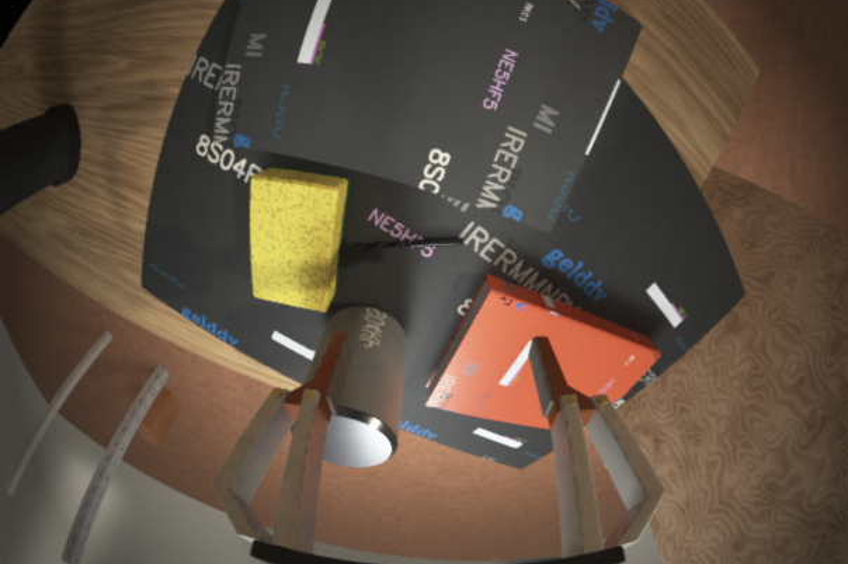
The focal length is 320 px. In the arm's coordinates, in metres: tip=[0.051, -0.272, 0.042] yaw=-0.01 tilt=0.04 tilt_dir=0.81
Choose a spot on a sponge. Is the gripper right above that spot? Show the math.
Sponge: pixel (296, 235)
Spot straight below the gripper: (439, 255)
Error right in the image ≈ -0.092 m
Error up in the image ≈ 0.032 m
Image right, in the arm's axes = (cos(yaw), sin(yaw)) = (cos(-0.01), sin(-0.01)) = (1.000, -0.010)
Image up, in the arm's axes = (-sin(yaw), cos(yaw)) = (0.010, 1.000)
Move = error right × image right + error up × image up = -0.092 × (1.000, -0.010) + 0.032 × (0.010, 1.000) = (-0.092, 0.033) m
Target = tip + move = (0.051, -0.272) + (-0.092, 0.033) = (-0.041, -0.239) m
Length of the move = √((-0.092)² + 0.033²) = 0.098 m
Lined up (within 0.02 m)? 0.098 ≥ 0.02, so no
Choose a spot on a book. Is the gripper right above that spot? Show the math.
Book: pixel (503, 345)
Spot straight below the gripper: (439, 255)
Error right in the image ≈ 0.053 m
Error up in the image ≈ -0.066 m
Image right, in the arm's axes = (cos(yaw), sin(yaw)) = (cos(-0.01), sin(-0.01)) = (1.000, -0.010)
Image up, in the arm's axes = (-sin(yaw), cos(yaw)) = (0.010, 1.000)
Move = error right × image right + error up × image up = 0.053 × (1.000, -0.010) + (-0.066) × (0.010, 1.000) = (0.052, -0.067) m
Target = tip + move = (0.051, -0.272) + (0.052, -0.067) = (0.103, -0.339) m
Length of the move = √(0.052² + (-0.067)²) = 0.085 m
Lined up (within 0.02 m)? 0.085 ≥ 0.02, so no
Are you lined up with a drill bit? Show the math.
Drill bit: pixel (413, 244)
Spot straight below the gripper: (439, 255)
Error right in the image ≈ -0.018 m
Error up in the image ≈ 0.012 m
Image right, in the arm's axes = (cos(yaw), sin(yaw)) = (cos(-0.01), sin(-0.01)) = (1.000, -0.010)
Image up, in the arm's axes = (-sin(yaw), cos(yaw)) = (0.010, 1.000)
Move = error right × image right + error up × image up = -0.018 × (1.000, -0.010) + 0.012 × (0.010, 1.000) = (-0.018, 0.012) m
Target = tip + move = (0.051, -0.272) + (-0.018, 0.012) = (0.033, -0.260) m
Length of the move = √((-0.018)² + 0.012²) = 0.022 m
Lined up (within 0.02 m)? 0.022 ≥ 0.02, so no
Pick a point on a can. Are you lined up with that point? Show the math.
Can: pixel (365, 387)
Spot straight below the gripper: (439, 255)
Error right in the image ≈ -0.046 m
Error up in the image ≈ -0.047 m
Image right, in the arm's axes = (cos(yaw), sin(yaw)) = (cos(-0.01), sin(-0.01)) = (1.000, -0.010)
Image up, in the arm's axes = (-sin(yaw), cos(yaw)) = (0.010, 1.000)
Move = error right × image right + error up × image up = -0.046 × (1.000, -0.010) + (-0.047) × (0.010, 1.000) = (-0.046, -0.047) m
Target = tip + move = (0.051, -0.272) + (-0.046, -0.047) = (0.005, -0.319) m
Length of the move = √((-0.046)² + (-0.047)²) = 0.066 m
Lined up (within 0.02 m)? 0.066 ≥ 0.02, so no
